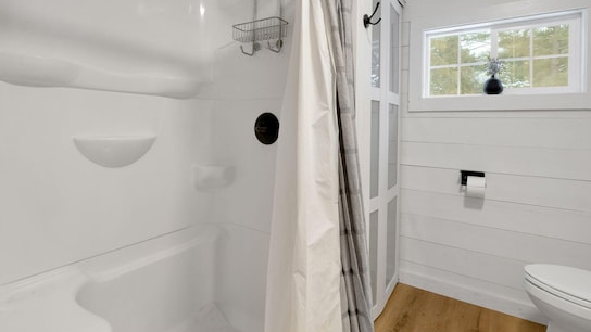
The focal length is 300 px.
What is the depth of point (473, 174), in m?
1.965
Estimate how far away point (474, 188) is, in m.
1.891
